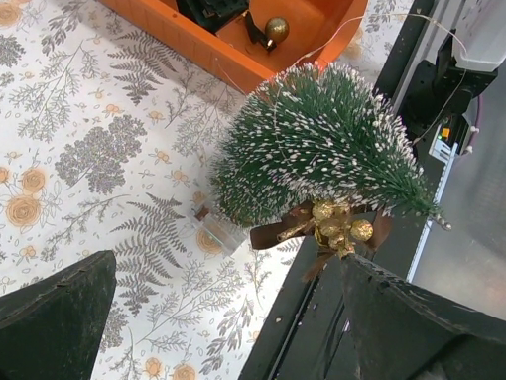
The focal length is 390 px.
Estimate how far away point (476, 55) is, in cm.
48.0
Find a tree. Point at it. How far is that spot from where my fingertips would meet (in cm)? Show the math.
Where the fingertips would meet: at (225, 262), depth ~ 14.9 cm
Tree: at (312, 136), depth ~ 20.5 cm
Forward = object depth - fingertip depth = 20.5 - 14.9 = 5.6 cm
Right of the fingertips ~ 4.5 cm
Down from the fingertips ~ -5.9 cm
Total distance = sqrt(forward**2 + right**2 + down**2) = sqrt(5.6**2 + 4.5**2 + (-5.9)**2) = 9.3 cm
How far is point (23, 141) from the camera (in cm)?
49.8
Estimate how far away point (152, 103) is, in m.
0.549
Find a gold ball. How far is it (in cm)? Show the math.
Pixel: (276, 29)
Edges: (268, 20), (286, 38)
Apparent size = sqrt((286 - 268)**2 + (38 - 20)**2) = 25 px
Real size ~ 3.7 cm
Distance = focal length * real size / apparent size = 390 * 3.7 / 25 = 57.7 cm
